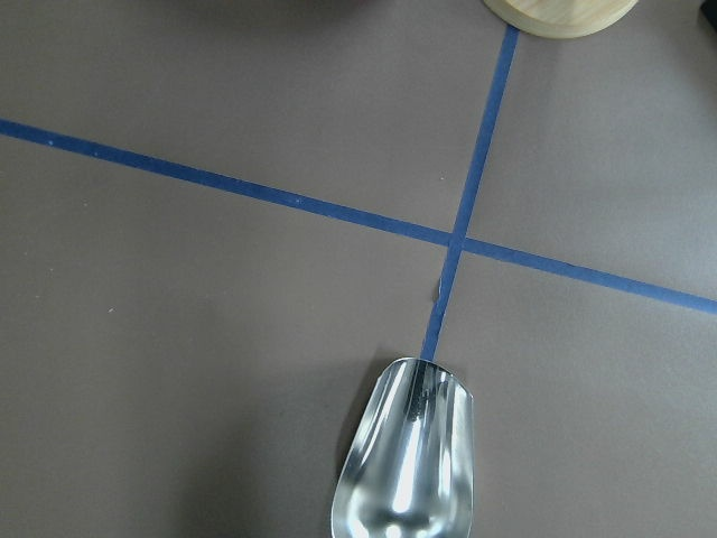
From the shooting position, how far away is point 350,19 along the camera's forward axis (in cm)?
35.8

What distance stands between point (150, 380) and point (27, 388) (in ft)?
0.271

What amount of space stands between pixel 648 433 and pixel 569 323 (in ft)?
0.351

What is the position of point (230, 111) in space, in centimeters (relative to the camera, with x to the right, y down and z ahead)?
(-8.9, -10.7, 35.5)

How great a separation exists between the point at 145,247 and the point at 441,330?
0.217 m

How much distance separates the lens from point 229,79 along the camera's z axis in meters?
0.354

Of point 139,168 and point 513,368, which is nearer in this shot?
point 139,168

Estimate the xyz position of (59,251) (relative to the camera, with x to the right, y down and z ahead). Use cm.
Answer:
(-20.4, -1.1, 35.2)

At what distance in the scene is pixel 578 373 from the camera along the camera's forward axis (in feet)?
1.268

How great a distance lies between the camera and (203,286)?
14.21 inches

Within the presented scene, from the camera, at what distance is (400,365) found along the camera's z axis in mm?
366

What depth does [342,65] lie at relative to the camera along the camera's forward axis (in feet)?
1.179

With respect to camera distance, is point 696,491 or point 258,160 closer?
point 258,160

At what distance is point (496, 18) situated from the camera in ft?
1.202

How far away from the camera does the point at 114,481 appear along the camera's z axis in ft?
1.192

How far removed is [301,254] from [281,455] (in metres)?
0.145

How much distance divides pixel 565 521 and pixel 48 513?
0.376m

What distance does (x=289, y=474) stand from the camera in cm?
37.3

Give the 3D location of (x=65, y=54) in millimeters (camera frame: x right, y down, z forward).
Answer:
(-196, -142, 344)

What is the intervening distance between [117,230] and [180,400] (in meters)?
0.126
